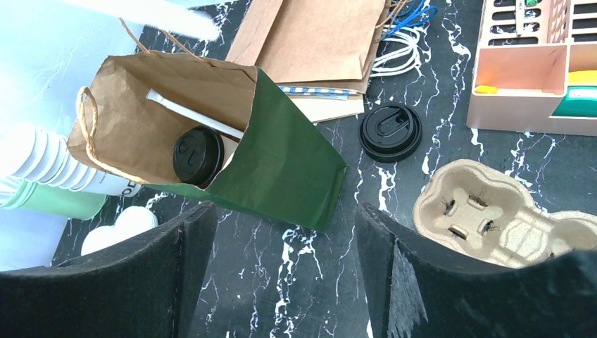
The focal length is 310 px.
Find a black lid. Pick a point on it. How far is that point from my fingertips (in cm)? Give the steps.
Where the fingertips would meet: pixel (282, 208), depth: about 14.9 cm
Black lid: pixel (391, 132), depth: about 42.8 cm
Forward = object depth - fingertip depth = 42.8 - 14.9 = 27.9 cm
Right of the fingertips: about 13.7 cm
Down from the fingertips: about -7.4 cm
Distance = sqrt(forward^2 + right^2 + down^2) = sqrt(27.9^2 + 13.7^2 + (-7.4)^2) = 32.0 cm
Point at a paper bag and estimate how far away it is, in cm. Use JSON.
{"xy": [305, 39], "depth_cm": 53.2}
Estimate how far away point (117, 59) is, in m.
0.335
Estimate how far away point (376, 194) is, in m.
0.440
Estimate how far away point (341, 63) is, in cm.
46.0
